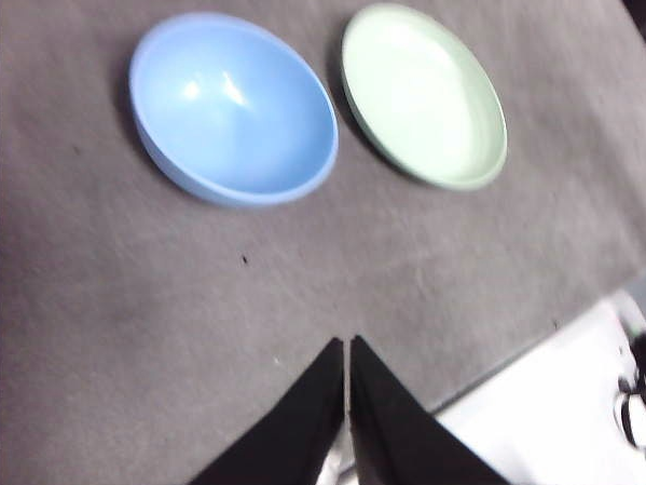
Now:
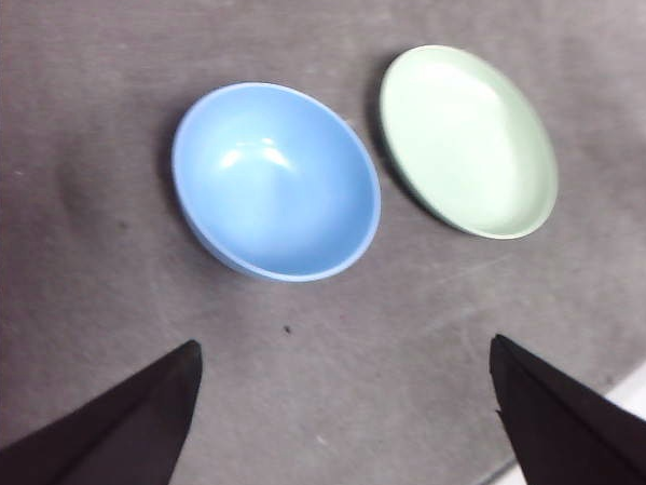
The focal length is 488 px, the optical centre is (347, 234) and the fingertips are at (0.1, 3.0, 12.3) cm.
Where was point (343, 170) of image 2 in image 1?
[302, 106]
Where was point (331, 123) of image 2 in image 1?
[290, 61]
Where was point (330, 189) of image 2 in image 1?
[289, 125]
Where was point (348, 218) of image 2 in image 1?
[307, 149]
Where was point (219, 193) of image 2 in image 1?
[178, 119]
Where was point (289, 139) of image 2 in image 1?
[249, 77]
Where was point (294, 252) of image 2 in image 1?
[253, 179]
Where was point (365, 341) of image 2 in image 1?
[322, 275]
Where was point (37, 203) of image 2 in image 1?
out of view
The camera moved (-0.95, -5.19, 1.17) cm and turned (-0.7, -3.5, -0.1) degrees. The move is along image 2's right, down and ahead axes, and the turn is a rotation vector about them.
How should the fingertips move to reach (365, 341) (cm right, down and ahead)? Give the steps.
Same point in image 1: (322, 275)
Lens distortion: small
Without the rotation = (322, 275) rotated by (0.7, 3.5, 0.1) degrees = (352, 269)
Disparity in y = 269 - 341 = -72 px
Pixels from centre = 269 - 234 = 35 px
Depth = (focal length × move down - pixels from centre × move ahead) / disparity = (488 × (-5.19) - 35 × 1.17) / (-72) = (-2532.72 - 40.95) / (-72) = -2573.67 / (-72) = 35.7 cm
Right of the camera = (x - centre x) × depth / focal length = (365 - 347) × 35.7 / 488 = 1.3 cm
Down from the camera = (y - centre y) × depth / focal length = (341 - 234) × 35.7 / 488 = 7.8 cm
From the fingertips = (right, down, depth) - fingertips = (1.3, 7.8, 35.7) - (0.1, 3.0, 12.3) = (1.2, 4.8, 23.4) cm
Between the fingers? no
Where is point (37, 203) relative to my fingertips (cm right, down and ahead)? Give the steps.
Same point in image 1: out of view, so can't triangulate
Depth by eye ≈ 28.9 cm
Right of the camera ≈ -18.2 cm
Down from the camera ≈ -1.8 cm
From the fingertips = (right, down, depth) - fingertips = (-18.2, -1.8, 28.9) - (0.1, 3.0, 12.3) = (-18.3, -4.8, 16.6) cm
Between the fingers? no
